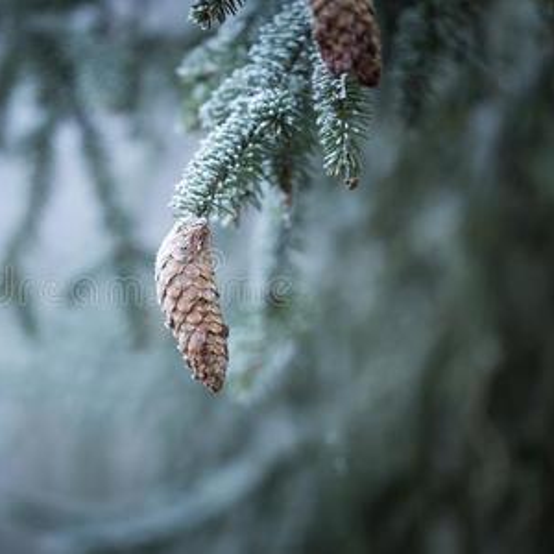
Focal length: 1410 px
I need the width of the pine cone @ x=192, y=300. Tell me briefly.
A grasp on the pine cone @ x=192, y=300 requires a jaw opening of about 3.2 centimeters.

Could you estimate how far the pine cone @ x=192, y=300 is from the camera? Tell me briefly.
The distance from the camera to the pine cone @ x=192, y=300 is 79.7 centimeters.

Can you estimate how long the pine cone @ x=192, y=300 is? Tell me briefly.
The span of the pine cone @ x=192, y=300 along its longest direction is 9.7 centimeters.

